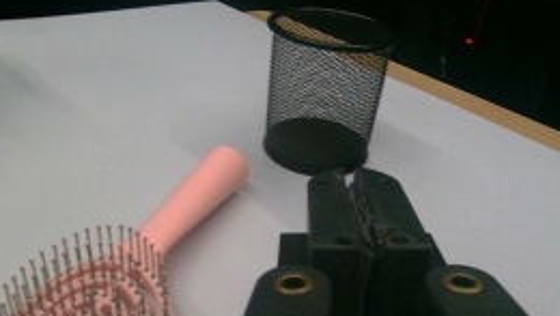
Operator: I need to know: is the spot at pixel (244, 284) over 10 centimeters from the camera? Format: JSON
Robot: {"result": true}
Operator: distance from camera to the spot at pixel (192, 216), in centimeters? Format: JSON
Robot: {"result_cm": 25.8}
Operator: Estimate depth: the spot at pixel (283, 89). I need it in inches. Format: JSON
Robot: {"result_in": 12.7}
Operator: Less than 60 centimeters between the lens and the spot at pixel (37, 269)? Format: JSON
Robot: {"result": true}
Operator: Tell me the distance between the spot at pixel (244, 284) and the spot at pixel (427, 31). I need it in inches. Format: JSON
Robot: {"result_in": 61.6}
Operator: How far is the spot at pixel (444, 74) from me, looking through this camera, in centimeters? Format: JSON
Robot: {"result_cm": 193.1}
